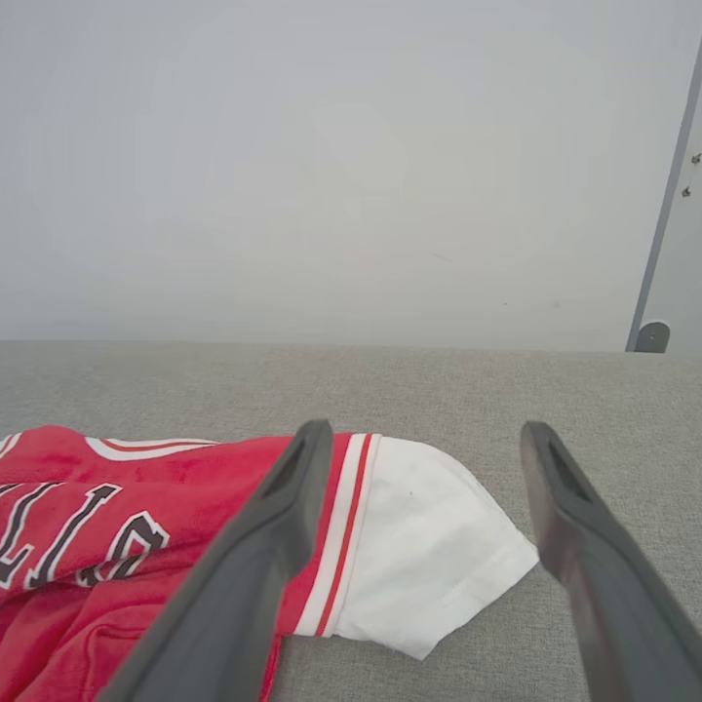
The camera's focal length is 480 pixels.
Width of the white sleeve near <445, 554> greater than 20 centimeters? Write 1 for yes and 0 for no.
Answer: 0
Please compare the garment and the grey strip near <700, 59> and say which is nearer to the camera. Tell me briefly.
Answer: The garment, I think.
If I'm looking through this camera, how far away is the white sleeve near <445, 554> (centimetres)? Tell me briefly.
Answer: Roughly 24.5 centimeters.
